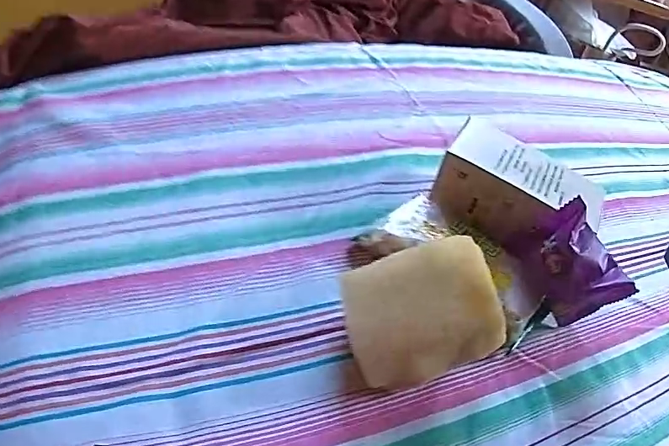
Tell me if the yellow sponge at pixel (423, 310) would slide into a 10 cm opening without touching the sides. Yes.
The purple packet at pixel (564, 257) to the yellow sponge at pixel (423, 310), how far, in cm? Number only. 8.5
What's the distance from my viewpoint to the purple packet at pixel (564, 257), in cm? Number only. 24.0
